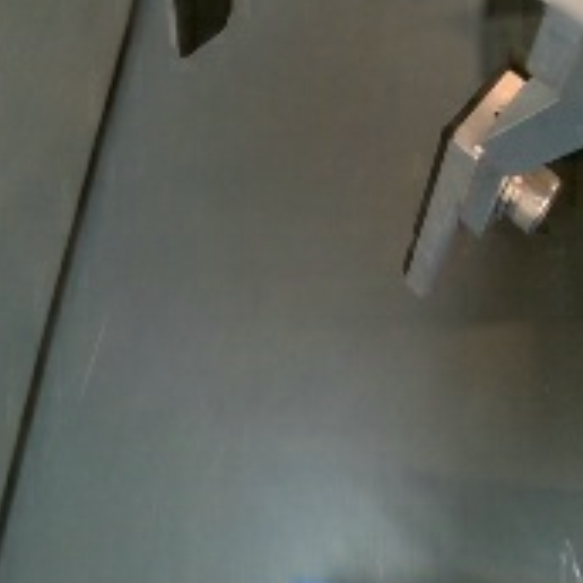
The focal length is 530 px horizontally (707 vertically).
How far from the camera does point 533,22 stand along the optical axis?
242 mm

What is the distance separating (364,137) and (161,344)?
122 mm

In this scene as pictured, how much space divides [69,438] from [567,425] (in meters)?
0.210

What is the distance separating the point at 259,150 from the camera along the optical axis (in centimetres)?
26.8

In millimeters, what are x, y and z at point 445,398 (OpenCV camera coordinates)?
(60, 31, 212)

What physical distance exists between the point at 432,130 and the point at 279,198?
0.076 m

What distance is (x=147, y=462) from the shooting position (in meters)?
0.235

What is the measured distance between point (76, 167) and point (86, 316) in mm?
64

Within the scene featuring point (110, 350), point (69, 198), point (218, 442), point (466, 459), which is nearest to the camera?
point (466, 459)

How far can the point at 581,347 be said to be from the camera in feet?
0.673

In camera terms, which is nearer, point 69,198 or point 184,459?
point 184,459

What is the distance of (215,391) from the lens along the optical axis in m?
0.237

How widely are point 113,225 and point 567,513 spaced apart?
22.5 cm

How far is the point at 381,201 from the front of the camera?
0.243m

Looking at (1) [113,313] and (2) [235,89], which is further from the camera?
(2) [235,89]

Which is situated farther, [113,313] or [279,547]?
[113,313]

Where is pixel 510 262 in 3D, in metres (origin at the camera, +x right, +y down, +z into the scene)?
(0.089, -0.009, 0.221)

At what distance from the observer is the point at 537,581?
18.8 cm

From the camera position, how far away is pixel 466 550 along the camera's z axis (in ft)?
0.642

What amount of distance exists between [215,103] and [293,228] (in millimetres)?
78

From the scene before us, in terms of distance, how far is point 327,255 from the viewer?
242mm

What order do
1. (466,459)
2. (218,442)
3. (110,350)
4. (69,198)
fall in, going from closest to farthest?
1. (466,459)
2. (218,442)
3. (110,350)
4. (69,198)

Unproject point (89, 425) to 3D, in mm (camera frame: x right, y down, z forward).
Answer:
(-94, 47, 248)
